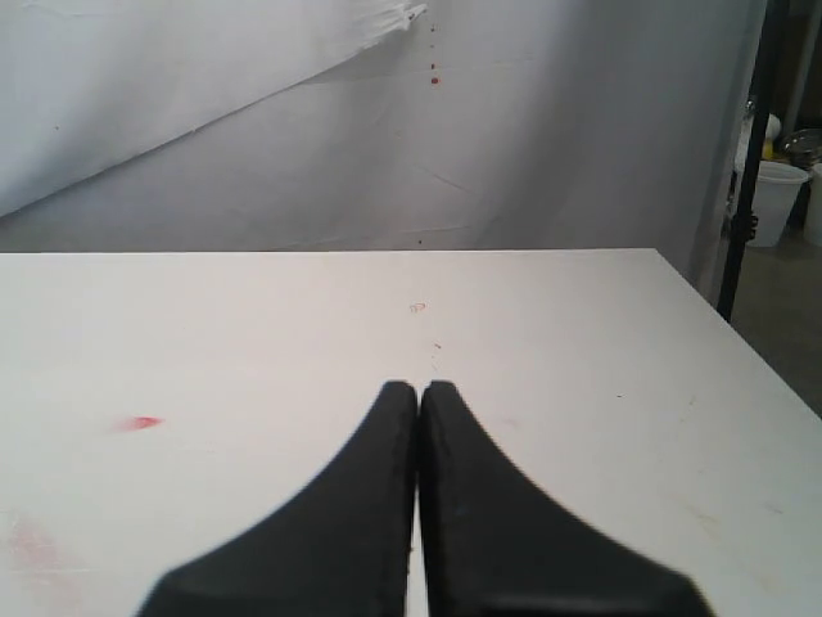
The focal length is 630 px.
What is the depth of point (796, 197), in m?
2.824
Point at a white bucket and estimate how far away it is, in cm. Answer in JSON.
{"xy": [780, 180], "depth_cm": 258.0}
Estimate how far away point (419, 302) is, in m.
0.601
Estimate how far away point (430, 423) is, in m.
0.098
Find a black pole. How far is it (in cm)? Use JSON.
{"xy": [768, 52], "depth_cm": 87.6}
